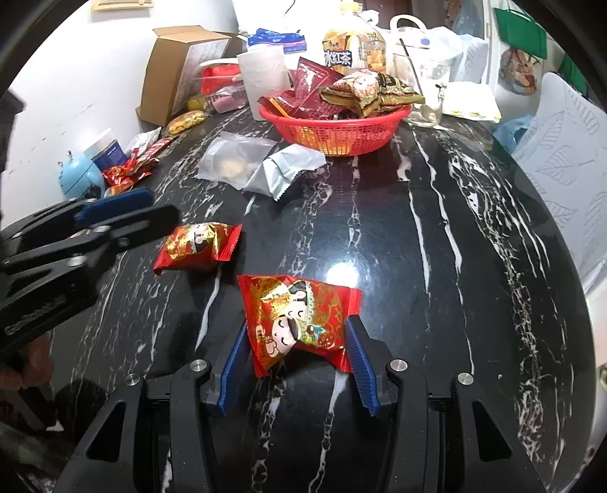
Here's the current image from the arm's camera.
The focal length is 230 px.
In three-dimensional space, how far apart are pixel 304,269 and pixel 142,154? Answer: 44.3 centimetres
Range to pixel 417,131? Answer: 26.4 centimetres
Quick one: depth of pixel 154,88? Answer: 34.9 centimetres
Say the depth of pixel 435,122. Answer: 26.0 centimetres
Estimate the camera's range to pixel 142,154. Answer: 36.7 centimetres
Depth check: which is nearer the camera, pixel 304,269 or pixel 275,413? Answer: Pixel 275,413
